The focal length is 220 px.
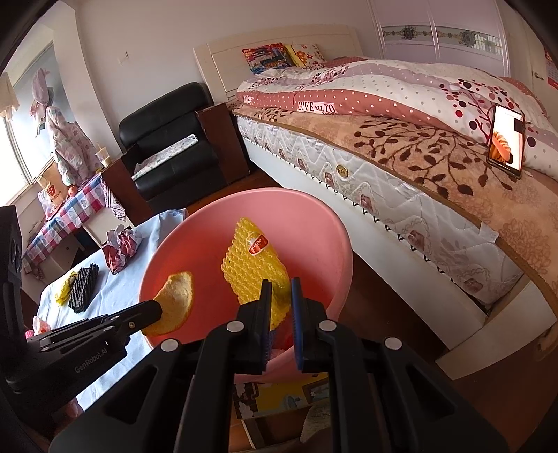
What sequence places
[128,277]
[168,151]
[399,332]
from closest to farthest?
[128,277] → [399,332] → [168,151]

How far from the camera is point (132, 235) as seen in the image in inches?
11.64

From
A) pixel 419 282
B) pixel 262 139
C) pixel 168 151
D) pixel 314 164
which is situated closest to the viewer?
pixel 419 282

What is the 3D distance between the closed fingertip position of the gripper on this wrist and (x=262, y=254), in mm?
27

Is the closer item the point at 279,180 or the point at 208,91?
the point at 279,180

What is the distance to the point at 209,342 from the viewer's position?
0.218 feet

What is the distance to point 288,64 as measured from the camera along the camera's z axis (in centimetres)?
145.9

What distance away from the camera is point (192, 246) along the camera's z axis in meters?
0.27

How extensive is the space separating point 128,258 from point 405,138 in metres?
0.54

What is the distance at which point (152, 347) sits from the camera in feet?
0.46

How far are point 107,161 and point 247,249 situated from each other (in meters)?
1.46

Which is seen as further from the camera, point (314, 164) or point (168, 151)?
point (168, 151)

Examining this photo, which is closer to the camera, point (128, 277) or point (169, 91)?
point (128, 277)

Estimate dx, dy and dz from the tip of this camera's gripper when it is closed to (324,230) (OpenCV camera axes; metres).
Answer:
(0.045, -0.036, 0.092)

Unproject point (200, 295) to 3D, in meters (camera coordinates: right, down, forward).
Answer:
(-0.109, 0.090, 0.273)

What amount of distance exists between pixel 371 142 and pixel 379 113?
9.9 centimetres

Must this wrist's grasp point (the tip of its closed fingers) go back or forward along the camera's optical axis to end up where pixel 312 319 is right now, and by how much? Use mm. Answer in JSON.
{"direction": "back", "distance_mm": 45}

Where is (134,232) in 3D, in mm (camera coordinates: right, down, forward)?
(-249, 5, 309)

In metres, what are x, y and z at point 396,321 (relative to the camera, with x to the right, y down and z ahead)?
(0.313, 0.247, 0.482)

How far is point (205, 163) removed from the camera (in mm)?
1233

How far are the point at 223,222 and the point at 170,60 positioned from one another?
1949 mm

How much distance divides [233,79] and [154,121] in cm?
74.4

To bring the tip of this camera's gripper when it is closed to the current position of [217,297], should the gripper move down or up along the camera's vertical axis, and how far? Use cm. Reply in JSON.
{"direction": "down", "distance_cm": 6.2}

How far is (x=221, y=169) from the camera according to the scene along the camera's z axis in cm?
132.0

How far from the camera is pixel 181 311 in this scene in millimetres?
156

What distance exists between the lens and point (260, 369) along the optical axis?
6.4 centimetres

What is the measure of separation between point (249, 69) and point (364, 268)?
5.809ft
